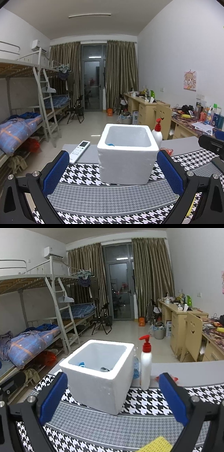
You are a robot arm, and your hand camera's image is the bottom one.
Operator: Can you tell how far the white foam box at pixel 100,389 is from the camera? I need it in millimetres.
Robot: Roughly 282 millimetres
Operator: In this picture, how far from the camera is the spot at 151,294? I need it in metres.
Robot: Roughly 3.387 metres
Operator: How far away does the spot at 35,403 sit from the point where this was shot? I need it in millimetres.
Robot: Roughly 66 millimetres
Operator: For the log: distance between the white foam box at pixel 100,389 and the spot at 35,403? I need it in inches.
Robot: Roughly 9.1 inches
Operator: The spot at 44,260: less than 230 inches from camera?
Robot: Yes
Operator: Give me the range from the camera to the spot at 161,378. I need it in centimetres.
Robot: Roughly 10.6 centimetres
